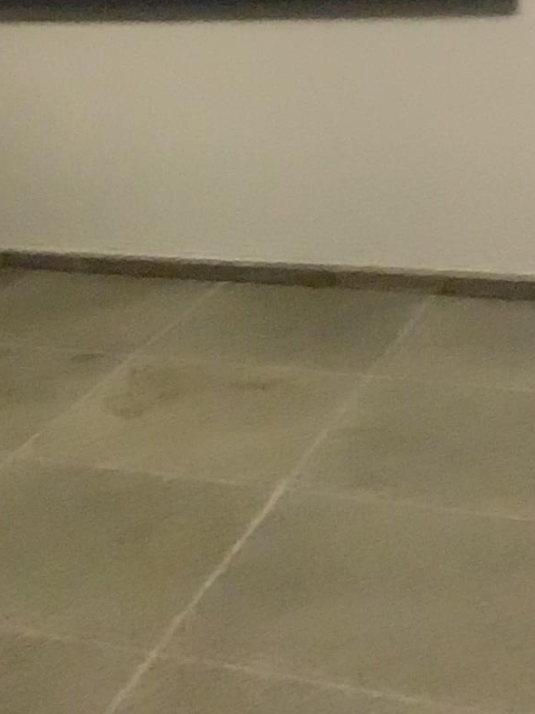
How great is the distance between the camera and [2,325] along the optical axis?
4256 millimetres

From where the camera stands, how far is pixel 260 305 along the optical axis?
4327 millimetres

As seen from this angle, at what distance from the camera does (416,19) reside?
13.6ft

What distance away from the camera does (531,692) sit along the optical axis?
2.41m

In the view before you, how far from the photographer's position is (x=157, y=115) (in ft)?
14.8

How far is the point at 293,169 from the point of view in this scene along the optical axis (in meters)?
4.42

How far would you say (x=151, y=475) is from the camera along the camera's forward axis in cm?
324

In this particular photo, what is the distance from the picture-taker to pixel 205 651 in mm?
2558
